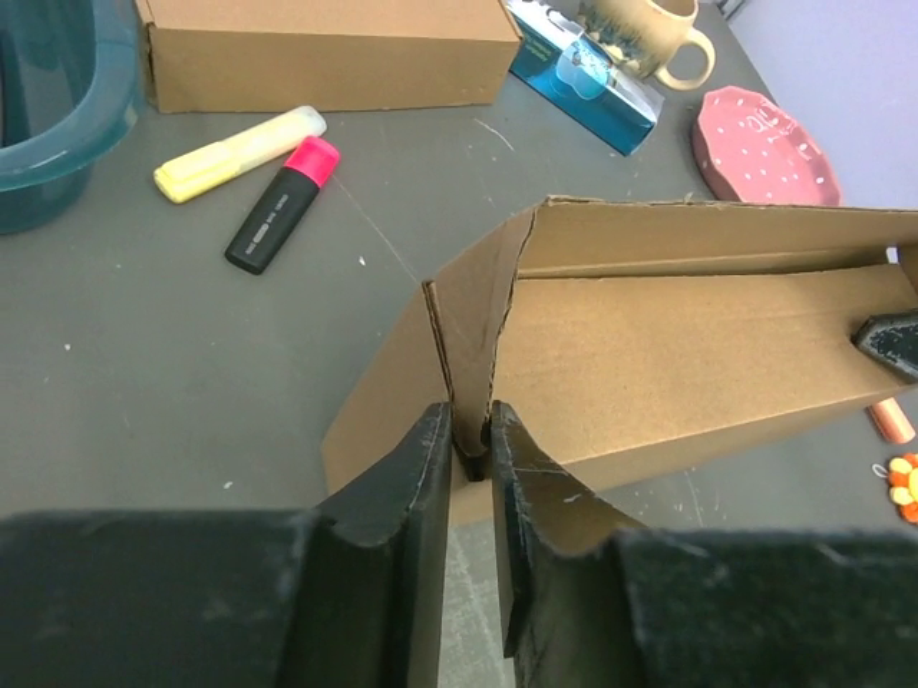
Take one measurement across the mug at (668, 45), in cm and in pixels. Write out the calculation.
Physical size ≈ 10.3 cm
Endpoints: (601, 45), (712, 45)
Size in the image = 712 − 601 = 111 px
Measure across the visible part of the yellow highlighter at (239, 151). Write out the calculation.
Physical size ≈ 2.2 cm
Endpoints: (233, 137), (248, 169)
Size in the image = √((248 − 233)² + (169 − 137)²) = 35 px
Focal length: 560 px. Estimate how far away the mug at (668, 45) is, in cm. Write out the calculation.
Depth = focal length × physical size / size in the image = 560 × 10.3 / 111 = 52.0 cm
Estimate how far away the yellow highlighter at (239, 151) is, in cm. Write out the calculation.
Depth = focal length × physical size / size in the image = 560 × 2.2 / 35 = 35.2 cm
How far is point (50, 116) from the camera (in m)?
0.319
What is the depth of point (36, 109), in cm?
31.8
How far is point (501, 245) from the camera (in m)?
0.143
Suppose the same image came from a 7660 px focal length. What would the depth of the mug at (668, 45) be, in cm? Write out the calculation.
Depth = focal length × physical size / size in the image = 7660 × 10.3 / 111 = 710.8 cm
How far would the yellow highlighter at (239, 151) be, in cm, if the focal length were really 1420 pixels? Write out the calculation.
Depth = focal length × physical size / size in the image = 1420 × 2.2 / 35 = 89.3 cm
